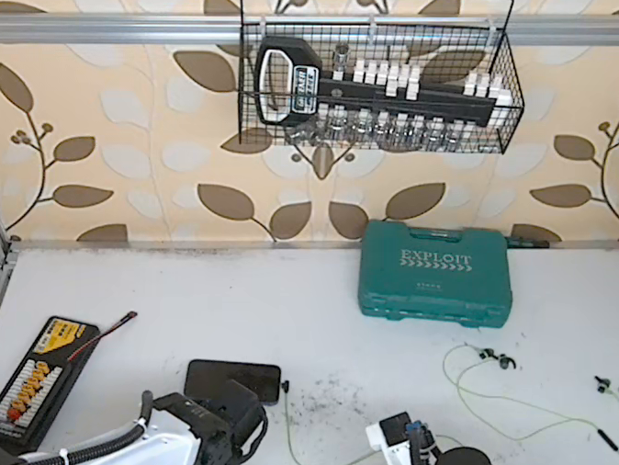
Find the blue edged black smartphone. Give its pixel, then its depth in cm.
(256, 379), 106.9 cm
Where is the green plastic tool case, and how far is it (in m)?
(406, 270), 1.141 m
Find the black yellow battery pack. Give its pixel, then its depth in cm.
(19, 421), 95.8 cm
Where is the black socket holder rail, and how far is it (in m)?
(289, 84), 0.860 m
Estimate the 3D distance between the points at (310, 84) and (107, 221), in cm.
53.5
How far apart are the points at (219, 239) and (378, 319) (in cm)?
34.4
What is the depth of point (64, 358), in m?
1.03
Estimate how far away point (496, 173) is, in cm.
114.8
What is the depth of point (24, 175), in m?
1.16
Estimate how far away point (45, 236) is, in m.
1.27
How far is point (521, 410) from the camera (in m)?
1.03
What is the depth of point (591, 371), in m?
1.07
